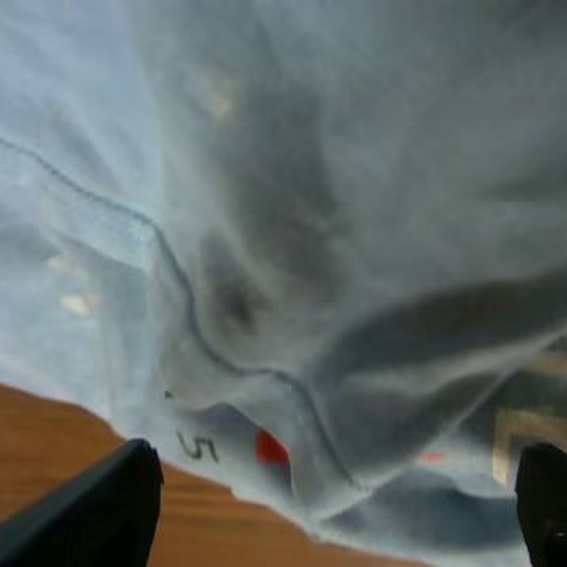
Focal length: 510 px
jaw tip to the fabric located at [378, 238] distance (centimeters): 5.2
